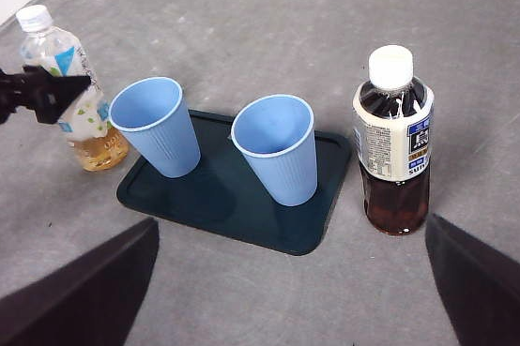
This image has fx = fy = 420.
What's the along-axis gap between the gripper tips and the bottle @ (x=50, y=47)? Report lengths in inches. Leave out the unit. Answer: 13.8
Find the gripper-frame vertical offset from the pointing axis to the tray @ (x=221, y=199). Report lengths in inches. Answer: down 7.3
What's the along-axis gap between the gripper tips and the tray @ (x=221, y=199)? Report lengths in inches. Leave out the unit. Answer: 12.9
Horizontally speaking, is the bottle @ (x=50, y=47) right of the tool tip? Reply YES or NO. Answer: NO
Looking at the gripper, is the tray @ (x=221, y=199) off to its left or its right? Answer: left
